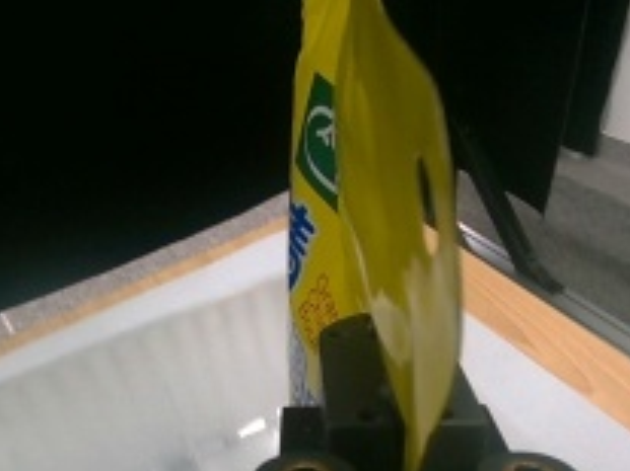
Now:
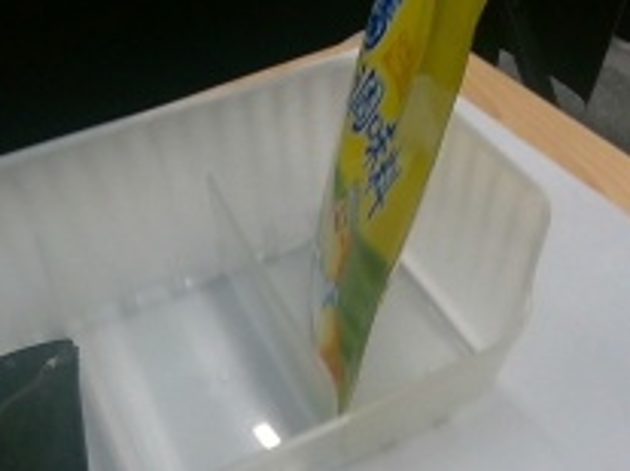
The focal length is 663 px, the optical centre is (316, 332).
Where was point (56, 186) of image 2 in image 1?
[28, 406]
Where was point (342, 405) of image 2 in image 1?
out of view
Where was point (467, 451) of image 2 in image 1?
out of view
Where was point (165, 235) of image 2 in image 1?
[130, 432]
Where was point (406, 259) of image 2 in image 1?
hidden
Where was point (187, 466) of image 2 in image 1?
out of view
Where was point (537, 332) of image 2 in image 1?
out of view
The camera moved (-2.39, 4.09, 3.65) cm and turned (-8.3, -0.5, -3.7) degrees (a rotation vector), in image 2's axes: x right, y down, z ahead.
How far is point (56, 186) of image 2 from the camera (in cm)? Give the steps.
In image 1: (28, 406)
Lens distortion: small
Without the rotation = (28, 406) rotated by (8.3, 0.5, 3.7) degrees = (35, 291)
Parallax in y = 291 - 186 = 105 px
Pixels from centre = 291 - 332 = -41 px
Depth = (focal length × move down - pixels from centre × move ahead) / parallax = (663 × 4.09 - (-41) × 3.65) / 105 = (2711.67 - (-149.65)) / 105 = 2861.32 / 105 = 27.3 cm
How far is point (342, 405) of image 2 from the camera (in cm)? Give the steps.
In image 1: out of view, so can't triangulate
Depth ≈ 22.5 cm
